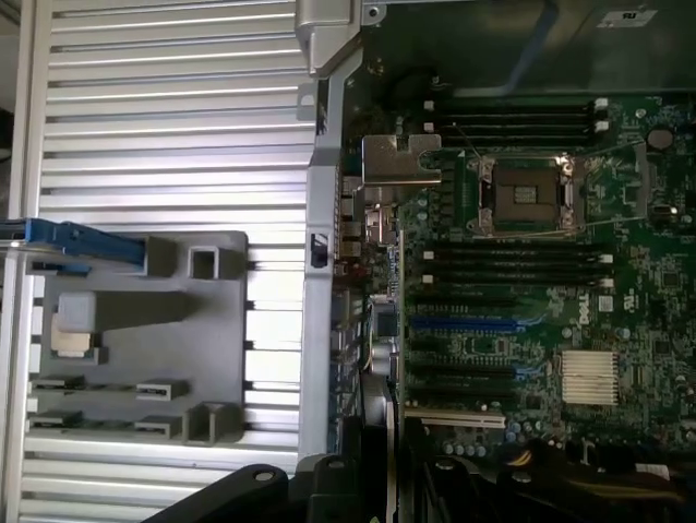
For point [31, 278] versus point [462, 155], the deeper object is point [31, 278].
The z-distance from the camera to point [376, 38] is 28 centimetres.
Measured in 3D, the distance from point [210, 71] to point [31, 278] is 30 centimetres.
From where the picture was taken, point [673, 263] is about 37 centimetres away.
